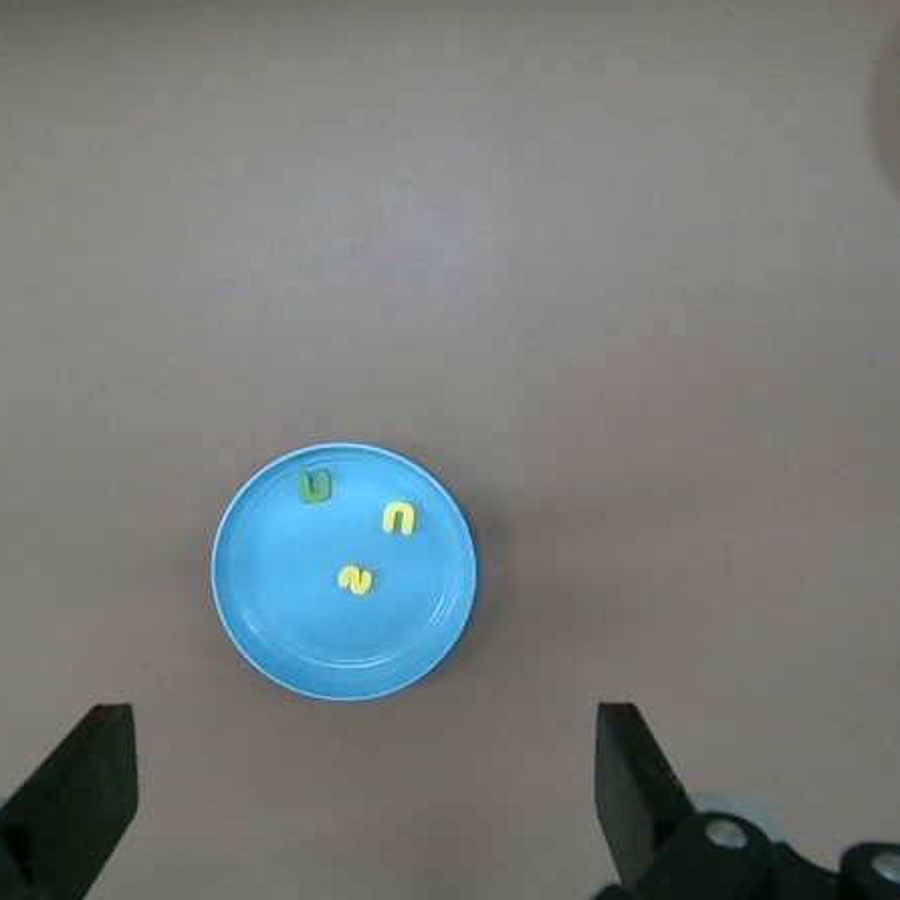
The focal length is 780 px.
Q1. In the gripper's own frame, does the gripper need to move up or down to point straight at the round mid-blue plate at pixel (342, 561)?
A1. Down.

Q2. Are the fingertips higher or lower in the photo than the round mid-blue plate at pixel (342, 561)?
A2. Lower.

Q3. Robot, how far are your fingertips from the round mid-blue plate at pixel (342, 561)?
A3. 442 millimeters.

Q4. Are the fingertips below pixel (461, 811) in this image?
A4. No.

